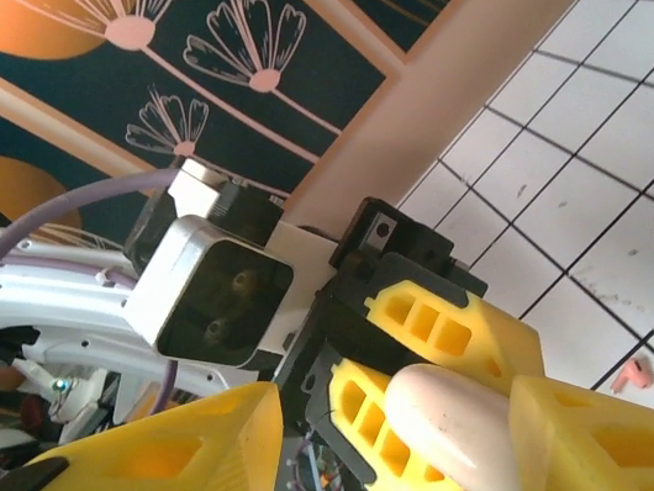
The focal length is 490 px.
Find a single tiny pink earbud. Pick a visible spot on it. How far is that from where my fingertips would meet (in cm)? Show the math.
Where the fingertips would meet: at (393, 403), depth: about 9.3 cm
Single tiny pink earbud: at (629, 378), depth: about 36.2 cm
Ahead = object depth - fingertip depth = 36.2 - 9.3 = 26.9 cm
Right of the fingertips: about 18.4 cm
Down from the fingertips: about 8.1 cm
Straight-line distance = sqrt(ahead^2 + right^2 + down^2) = sqrt(26.9^2 + 18.4^2 + 8.1^2) = 33.6 cm
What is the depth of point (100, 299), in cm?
32.1
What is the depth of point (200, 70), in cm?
64.0
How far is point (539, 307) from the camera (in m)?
0.463
